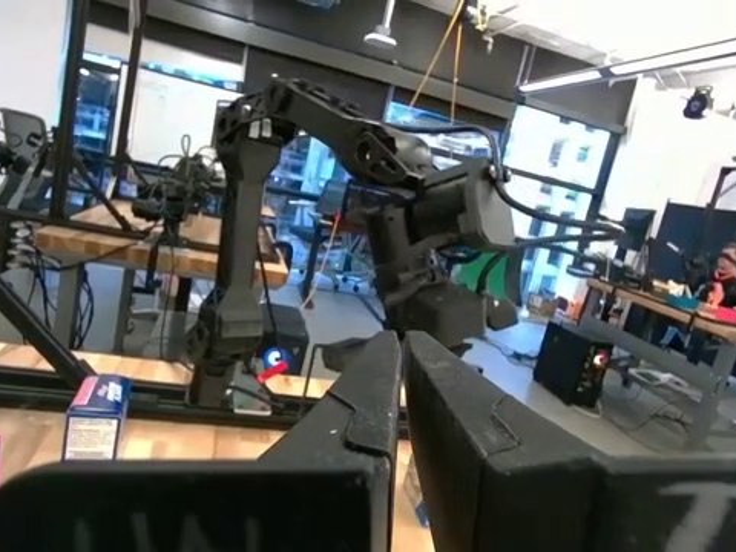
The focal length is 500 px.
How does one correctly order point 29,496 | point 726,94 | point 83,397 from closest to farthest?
point 29,496
point 83,397
point 726,94

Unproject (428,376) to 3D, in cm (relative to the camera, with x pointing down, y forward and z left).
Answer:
(1.6, 8.2, -1.0)

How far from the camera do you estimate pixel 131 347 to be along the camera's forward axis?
2461 millimetres

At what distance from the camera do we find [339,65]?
4.062 metres

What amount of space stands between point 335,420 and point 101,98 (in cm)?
395.2

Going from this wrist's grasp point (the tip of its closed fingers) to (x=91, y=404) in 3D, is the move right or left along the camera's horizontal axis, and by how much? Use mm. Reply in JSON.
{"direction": "left", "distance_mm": 252}

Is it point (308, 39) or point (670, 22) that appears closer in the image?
point (670, 22)

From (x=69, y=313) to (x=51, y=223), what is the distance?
30.0 cm

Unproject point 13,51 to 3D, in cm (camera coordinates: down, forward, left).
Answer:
(-146.3, 319.1, 231.2)

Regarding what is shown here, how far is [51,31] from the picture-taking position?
322.1 centimetres

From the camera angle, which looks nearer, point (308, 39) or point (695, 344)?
point (695, 344)

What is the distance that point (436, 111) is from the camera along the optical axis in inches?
171.24

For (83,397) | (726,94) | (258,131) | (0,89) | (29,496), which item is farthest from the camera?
(726,94)

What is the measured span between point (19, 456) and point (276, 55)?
3943 millimetres

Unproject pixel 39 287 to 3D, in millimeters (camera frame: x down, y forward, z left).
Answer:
(40, 1733, 1156)

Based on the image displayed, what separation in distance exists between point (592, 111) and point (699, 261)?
1990 mm

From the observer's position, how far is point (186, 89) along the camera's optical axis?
3.670 metres

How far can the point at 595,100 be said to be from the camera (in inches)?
181.67

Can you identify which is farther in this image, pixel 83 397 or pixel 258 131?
pixel 258 131

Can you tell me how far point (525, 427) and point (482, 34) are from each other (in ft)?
15.882

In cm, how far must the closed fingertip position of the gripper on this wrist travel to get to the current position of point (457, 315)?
31.1

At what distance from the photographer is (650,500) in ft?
0.114

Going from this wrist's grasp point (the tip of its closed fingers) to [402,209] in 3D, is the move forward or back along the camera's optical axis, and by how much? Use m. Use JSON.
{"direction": "forward", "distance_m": 0.334}

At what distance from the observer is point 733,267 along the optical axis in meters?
3.117

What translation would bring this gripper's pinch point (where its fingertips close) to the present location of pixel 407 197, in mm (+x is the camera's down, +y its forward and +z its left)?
(-89, 340, -25)

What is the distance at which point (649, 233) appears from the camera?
3.694 m

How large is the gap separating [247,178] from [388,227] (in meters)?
0.250
